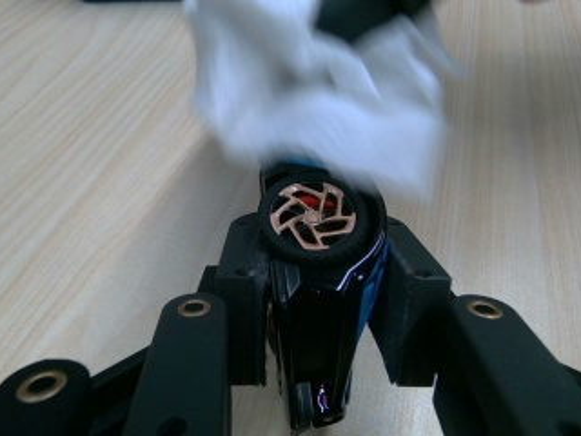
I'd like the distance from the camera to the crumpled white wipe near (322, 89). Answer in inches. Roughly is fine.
Approximately 3 inches.
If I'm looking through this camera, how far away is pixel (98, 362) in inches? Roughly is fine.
Close to 5 inches.
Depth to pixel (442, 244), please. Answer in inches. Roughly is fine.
I'd say 6 inches.
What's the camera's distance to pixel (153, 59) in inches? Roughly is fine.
The camera is 9 inches from pixel (153, 59).
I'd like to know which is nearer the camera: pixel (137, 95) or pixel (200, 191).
Looks like pixel (200, 191).
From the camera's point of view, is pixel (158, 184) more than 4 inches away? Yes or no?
Yes
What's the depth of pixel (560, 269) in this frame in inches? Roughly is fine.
The camera is 6 inches from pixel (560, 269).
